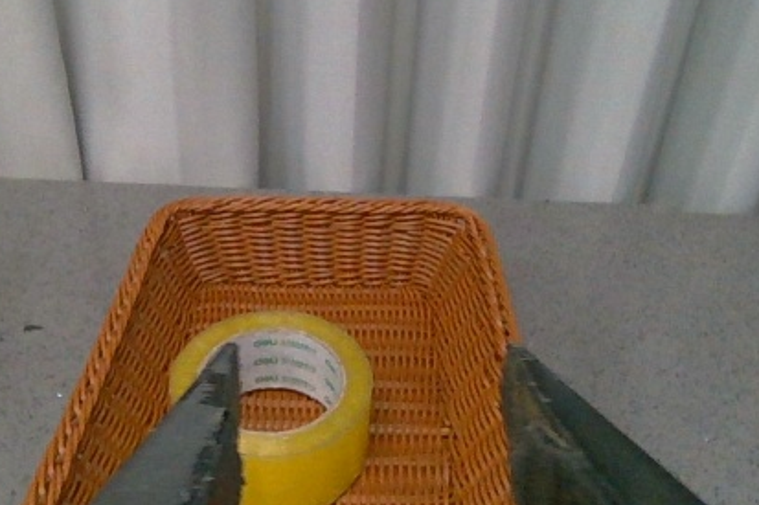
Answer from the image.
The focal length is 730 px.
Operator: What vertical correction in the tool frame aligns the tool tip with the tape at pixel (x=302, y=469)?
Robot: Down 22.7 centimeters.
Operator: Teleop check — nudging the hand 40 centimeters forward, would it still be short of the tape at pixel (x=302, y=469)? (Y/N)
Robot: N.
